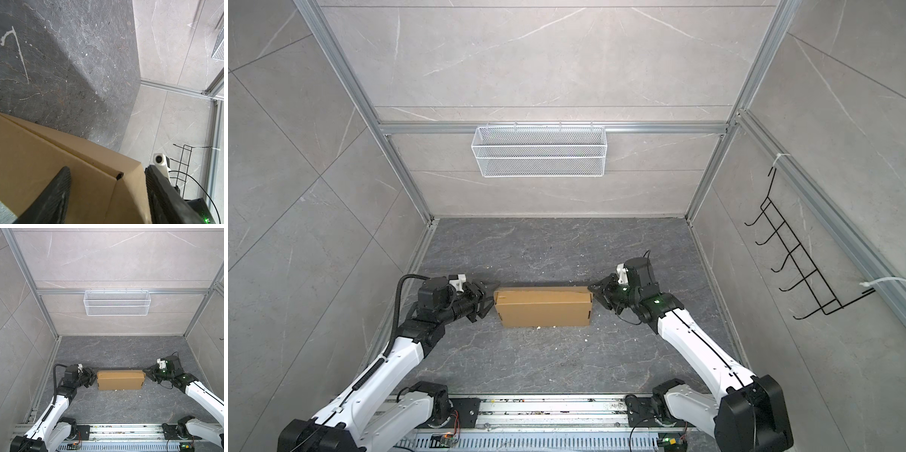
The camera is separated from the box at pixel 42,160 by 10.5 centimeters.
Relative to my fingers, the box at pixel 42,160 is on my left.
